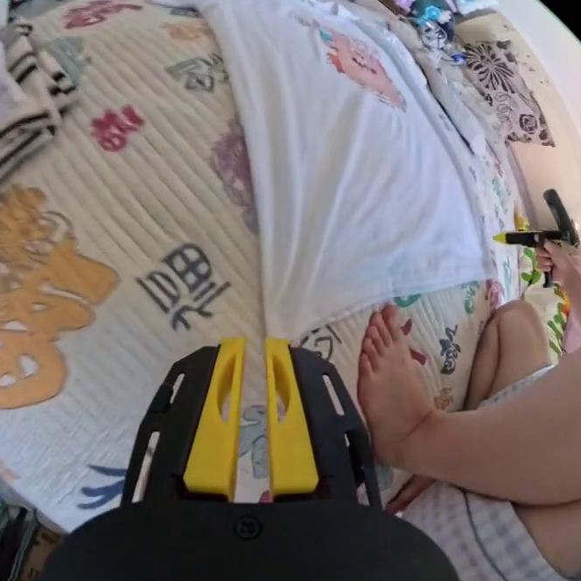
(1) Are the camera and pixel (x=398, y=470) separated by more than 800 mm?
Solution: Nope
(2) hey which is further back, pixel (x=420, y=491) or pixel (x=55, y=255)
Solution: pixel (x=420, y=491)
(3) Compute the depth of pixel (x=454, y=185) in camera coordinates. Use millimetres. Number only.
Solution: 490
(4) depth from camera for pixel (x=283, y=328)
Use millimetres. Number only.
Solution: 254
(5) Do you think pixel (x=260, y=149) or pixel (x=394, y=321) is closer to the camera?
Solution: pixel (x=260, y=149)
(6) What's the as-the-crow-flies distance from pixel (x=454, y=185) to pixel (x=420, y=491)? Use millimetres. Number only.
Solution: 649
